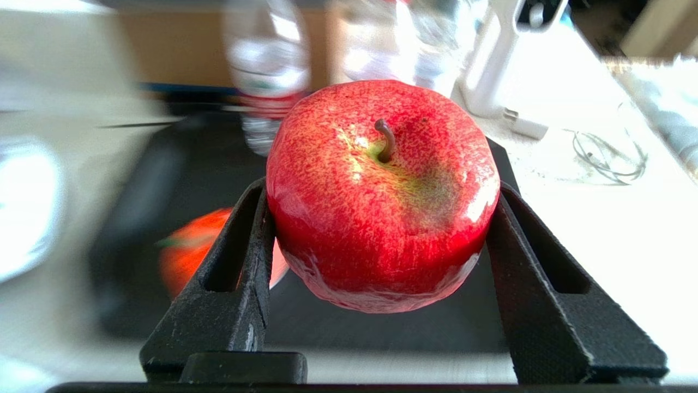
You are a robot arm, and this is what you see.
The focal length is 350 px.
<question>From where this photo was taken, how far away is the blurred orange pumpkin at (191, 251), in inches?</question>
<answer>12.2 in.</answer>
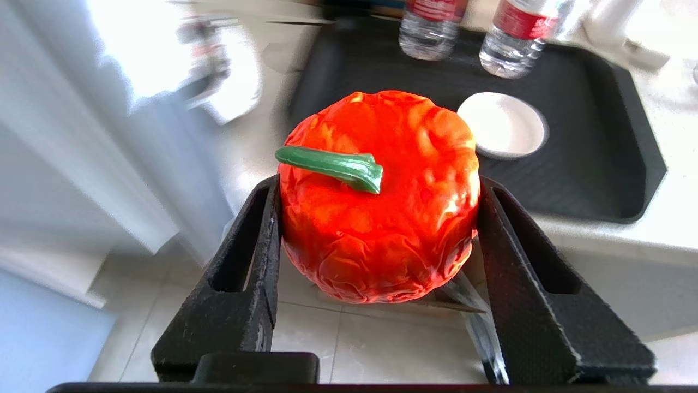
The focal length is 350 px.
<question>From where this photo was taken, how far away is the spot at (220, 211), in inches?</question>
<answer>15.0 in.</answer>
